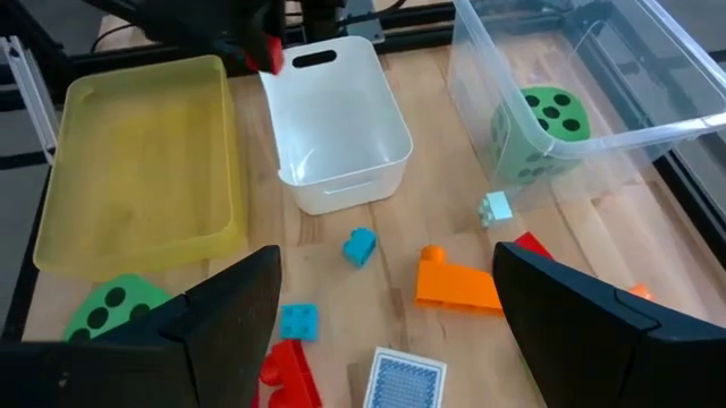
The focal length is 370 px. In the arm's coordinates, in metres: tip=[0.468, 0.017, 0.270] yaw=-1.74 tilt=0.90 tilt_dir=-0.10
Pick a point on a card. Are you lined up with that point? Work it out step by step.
Card: at (405, 380)
Spot straight below the gripper: (396, 368)
Error right in the image ≈ 0.007 m
Error up in the image ≈ -0.010 m
Image right, in the arm's axes = (cos(yaw), sin(yaw)) = (cos(-1.74), sin(-1.74)) = (-0.168, -0.986)
Image up, in the arm's axes = (-sin(yaw), cos(yaw)) = (0.986, -0.168)
Move = error right × image right + error up × image up = 0.007 × (-0.168, -0.986) + (-0.010) × (0.986, -0.168) = (-0.011, -0.005) m
Target = tip + move = (0.468, 0.017) + (-0.011, -0.005) = (0.457, 0.012) m
Distance to move = √((-0.011)² + (-0.005)²) = 0.012 m
Lined up (within 0.02 m)? 0.012 < 0.02, so yes
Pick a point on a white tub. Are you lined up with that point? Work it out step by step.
White tub: at (342, 125)
Spot straight below the gripper: (396, 368)
Error right in the image ≈ -0.058 m
Error up in the image ≈ 0.293 m
Image right, in the arm's axes = (cos(yaw), sin(yaw)) = (cos(-1.74), sin(-1.74)) = (-0.168, -0.986)
Image up, in the arm's axes = (-sin(yaw), cos(yaw)) = (0.986, -0.168)
Move = error right × image right + error up × image up = -0.058 × (-0.168, -0.986) + 0.293 × (0.986, -0.168) = (0.299, 0.008) m
Target = tip + move = (0.468, 0.017) + (0.299, 0.008) = (0.767, 0.025) m
Distance to move = √(0.299² + 0.008²) = 0.299 m
Lined up (within 0.02 m)? 0.299 ≥ 0.02, so no
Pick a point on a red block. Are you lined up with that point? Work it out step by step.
Red block: at (276, 54)
Spot straight below the gripper: (396, 368)
Error right in the image ≈ -0.102 m
Error up in the image ≈ 0.259 m
Image right, in the arm's axes = (cos(yaw), sin(yaw)) = (cos(-1.74), sin(-1.74)) = (-0.168, -0.986)
Image up, in the arm's axes = (-sin(yaw), cos(yaw)) = (0.986, -0.168)
Move = error right × image right + error up × image up = -0.102 × (-0.168, -0.986) + 0.259 × (0.986, -0.168) = (0.273, 0.057) m
Target = tip + move = (0.468, 0.017) + (0.273, 0.057) = (0.741, 0.074) m
Distance to move = √(0.273² + 0.057²) = 0.279 m
Lined up (within 0.02 m)? 0.279 ≥ 0.02, so no
